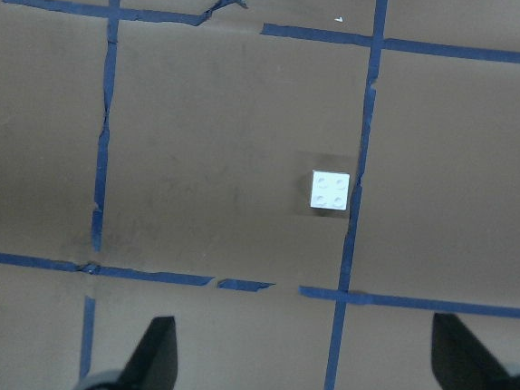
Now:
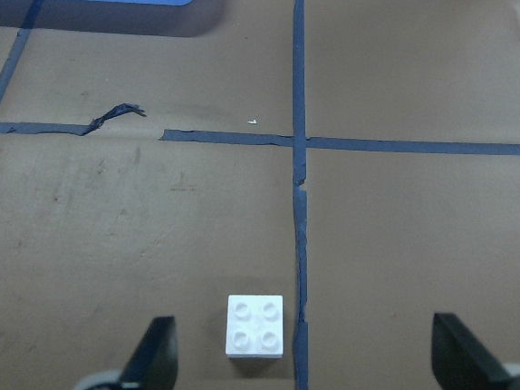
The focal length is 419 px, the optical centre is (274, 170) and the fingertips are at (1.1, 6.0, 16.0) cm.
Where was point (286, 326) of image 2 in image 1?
[349, 191]
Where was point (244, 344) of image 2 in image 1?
[322, 202]
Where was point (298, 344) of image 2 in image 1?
[354, 198]
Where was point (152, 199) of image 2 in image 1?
[257, 88]
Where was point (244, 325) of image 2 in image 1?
[323, 191]
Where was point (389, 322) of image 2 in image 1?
[416, 190]
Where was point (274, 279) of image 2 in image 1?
[344, 157]
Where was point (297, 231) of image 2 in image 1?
[364, 123]
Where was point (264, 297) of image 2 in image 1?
[337, 174]
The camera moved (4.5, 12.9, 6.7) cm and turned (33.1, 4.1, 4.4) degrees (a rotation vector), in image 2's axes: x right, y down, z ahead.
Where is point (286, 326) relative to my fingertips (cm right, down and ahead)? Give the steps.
Same point in image 1: (349, 191)
Lens distortion: small
With the camera's turn undone = (349, 191) rotated by (-33.1, -4.1, -4.4) degrees = (344, 465)
Disparity in y = 465 - 326 = 139 px
Pixels from centre = 465 - 170 = 295 px
Depth = (focal length * move down - pixels from centre * move ahead) / disparity = (419 * 12.9 - 295 * 6.7) / 139 = (5405.1 - 1976.5) / 139 = 3428.6 / 139 = 24.7 cm
Right of the camera = (x - centre x) * depth / focal length = (286 - 274) * 24.7 / 419 = 0.7 cm
Down from the camera = (y - centre y) * depth / focal length = (326 - 170) * 24.7 / 419 = 9.2 cm
From the fingertips = (right, down, depth) - fingertips = (0.7, 9.2, 24.7) - (1.1, 6.0, 16.0) = (-0.4, 3.2, 8.7) cm
Would closing now pinch that exact spot? no
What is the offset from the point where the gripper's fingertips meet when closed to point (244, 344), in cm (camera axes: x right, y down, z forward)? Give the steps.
Same point in image 1: (322, 202)
Lens distortion: small
With the camera's turn undone = (322, 202) rotated by (-33.1, -4.1, -4.4) degrees = (313, 485)
Disparity in y = 485 - 344 = 141 px
Pixels from centre = 485 - 170 = 315 px
Depth = (focal length * move down - pixels from centre * move ahead) / disparity = (419 * 12.9 - 315 * 6.7) / 141 = (5405.1 - 2110.5) / 141 = 3294.6 / 141 = 23.4 cm
Right of the camera = (x - centre x) * depth / focal length = (244 - 274) * 23.4 / 419 = -1.7 cm
Down from the camera = (y - centre y) * depth / focal length = (344 - 170) * 23.4 / 419 = 9.7 cm
From the fingertips = (right, down, depth) - fingertips = (-1.7, 9.7, 23.4) - (1.1, 6.0, 16.0) = (-2.8, 3.7, 7.4) cm
Would closing now pinch that exact spot? no
